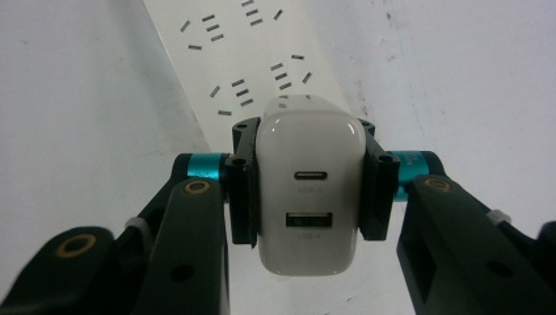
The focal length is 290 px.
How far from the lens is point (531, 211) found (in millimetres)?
220

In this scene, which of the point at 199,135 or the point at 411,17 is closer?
the point at 199,135

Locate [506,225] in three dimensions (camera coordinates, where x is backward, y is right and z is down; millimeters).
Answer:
(-68, 55, 16)

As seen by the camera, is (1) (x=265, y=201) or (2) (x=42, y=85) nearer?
(1) (x=265, y=201)

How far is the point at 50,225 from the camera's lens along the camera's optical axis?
18.0 centimetres

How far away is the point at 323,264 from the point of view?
0.326ft

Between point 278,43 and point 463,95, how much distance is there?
15.0 cm

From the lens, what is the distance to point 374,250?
204 mm

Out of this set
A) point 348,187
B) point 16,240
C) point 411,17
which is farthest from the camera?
point 411,17

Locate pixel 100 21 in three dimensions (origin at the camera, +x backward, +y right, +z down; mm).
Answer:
(-189, -118, -90)

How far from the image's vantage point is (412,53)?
0.701ft

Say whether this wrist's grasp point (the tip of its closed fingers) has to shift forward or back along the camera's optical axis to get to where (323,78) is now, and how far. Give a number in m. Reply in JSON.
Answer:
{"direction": "forward", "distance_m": 0.062}

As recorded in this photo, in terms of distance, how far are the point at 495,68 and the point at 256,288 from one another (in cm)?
24.5

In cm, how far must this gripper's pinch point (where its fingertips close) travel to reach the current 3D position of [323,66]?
9.0

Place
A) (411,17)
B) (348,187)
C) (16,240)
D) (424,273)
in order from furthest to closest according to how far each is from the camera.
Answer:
1. (411,17)
2. (16,240)
3. (348,187)
4. (424,273)

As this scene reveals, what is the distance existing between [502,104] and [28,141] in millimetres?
339

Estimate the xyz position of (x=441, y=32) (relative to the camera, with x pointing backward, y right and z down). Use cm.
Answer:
(-21.7, 12.6, -9.6)

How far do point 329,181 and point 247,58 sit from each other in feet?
0.357

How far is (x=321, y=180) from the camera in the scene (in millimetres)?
90

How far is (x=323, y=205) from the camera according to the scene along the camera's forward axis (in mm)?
93

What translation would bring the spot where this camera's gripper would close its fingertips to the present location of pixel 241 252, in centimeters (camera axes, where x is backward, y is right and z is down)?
(-8.1, -3.3, 5.8)

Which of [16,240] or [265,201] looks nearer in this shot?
[265,201]

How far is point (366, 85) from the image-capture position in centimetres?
20.8

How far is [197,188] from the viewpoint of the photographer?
78mm

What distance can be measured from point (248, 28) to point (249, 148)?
0.350ft

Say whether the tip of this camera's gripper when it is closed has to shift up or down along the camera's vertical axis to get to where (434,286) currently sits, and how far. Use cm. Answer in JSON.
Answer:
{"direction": "down", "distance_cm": 2.1}

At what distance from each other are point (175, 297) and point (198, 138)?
0.511 feet
